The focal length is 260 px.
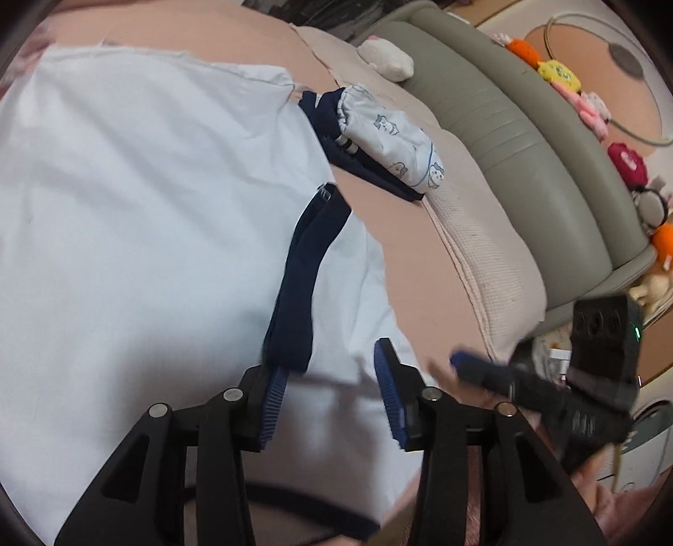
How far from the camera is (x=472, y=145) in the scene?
2.136 feet

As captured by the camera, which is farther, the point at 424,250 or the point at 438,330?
the point at 424,250

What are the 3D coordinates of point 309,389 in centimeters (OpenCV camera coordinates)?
(-1.1, 5.7, 12.3)

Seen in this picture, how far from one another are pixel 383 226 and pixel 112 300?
259 millimetres

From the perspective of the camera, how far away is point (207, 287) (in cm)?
10.6

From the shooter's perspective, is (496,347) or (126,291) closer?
(126,291)

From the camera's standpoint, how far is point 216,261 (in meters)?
0.12

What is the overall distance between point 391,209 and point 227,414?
0.30 metres

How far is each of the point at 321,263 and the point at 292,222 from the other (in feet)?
0.11

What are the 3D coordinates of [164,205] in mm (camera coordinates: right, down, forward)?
(-90, -39, 114)

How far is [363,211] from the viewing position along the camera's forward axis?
10.46 inches

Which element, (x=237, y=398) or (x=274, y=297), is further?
(x=274, y=297)

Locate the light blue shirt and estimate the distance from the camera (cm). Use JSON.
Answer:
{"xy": [147, 210], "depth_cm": 10.6}

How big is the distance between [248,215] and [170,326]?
0.08m

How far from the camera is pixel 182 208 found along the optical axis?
4.74 inches

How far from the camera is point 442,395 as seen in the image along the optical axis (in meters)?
0.07

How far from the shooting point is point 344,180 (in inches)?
10.75

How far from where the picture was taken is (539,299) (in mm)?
429
